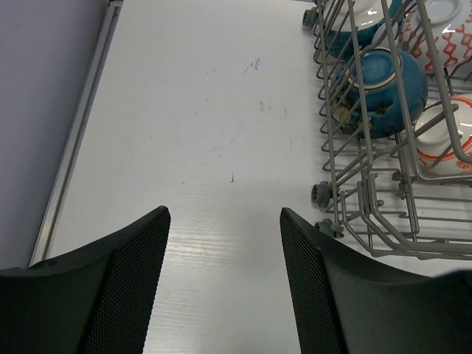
Q1. Should the end effector go left or right so it's aligned with the rack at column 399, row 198?
A1. right

Q2. In this wrist-cam shot, is the orange-patterned bowl at column 433, row 141 on the left or the right side of the fingers?
A2. right

Q3. How much do the fingers need to go left or right to get in line with the metal strip (mm)? Just the number. Use signs: + is right.
A3. -238

Q4. Measured only along the gripper's pointing direction, how far away from the fingertips is the metal strip (mm)? Just the number.
A4. 235

